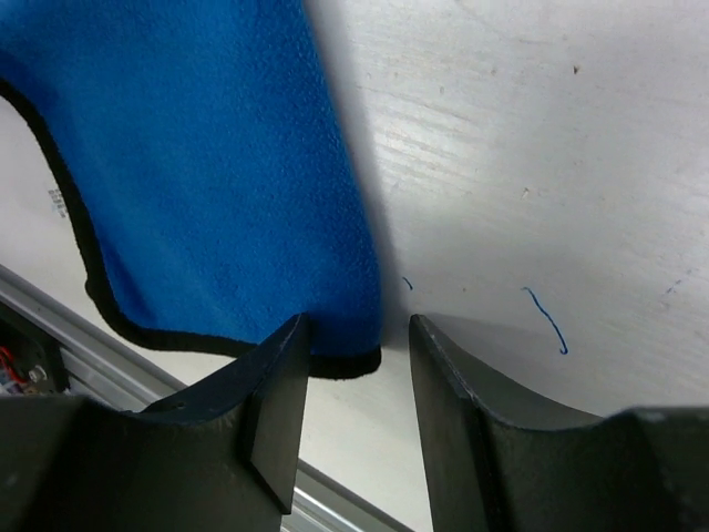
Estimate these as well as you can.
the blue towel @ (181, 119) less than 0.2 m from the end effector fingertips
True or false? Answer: true
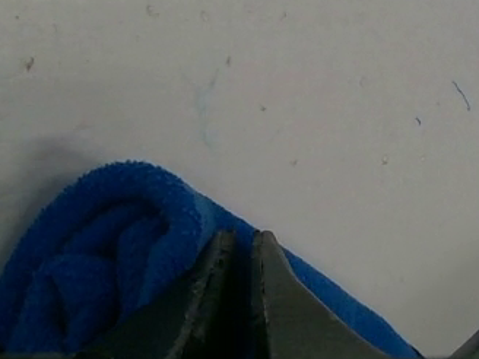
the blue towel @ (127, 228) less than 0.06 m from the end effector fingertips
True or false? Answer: true
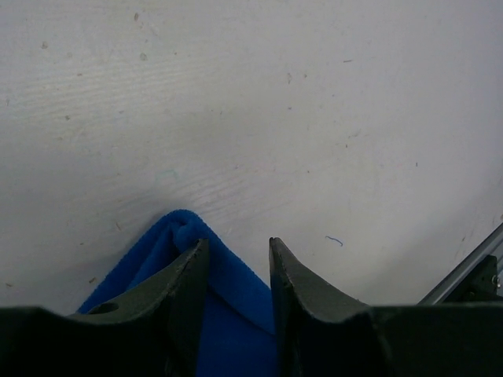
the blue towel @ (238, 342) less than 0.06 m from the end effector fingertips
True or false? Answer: false
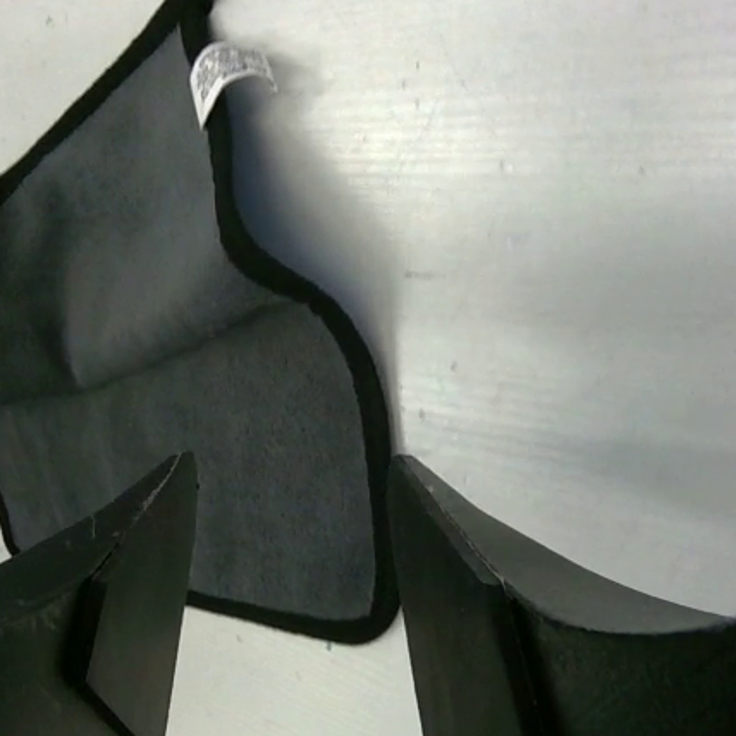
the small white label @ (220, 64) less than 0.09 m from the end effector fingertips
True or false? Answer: false
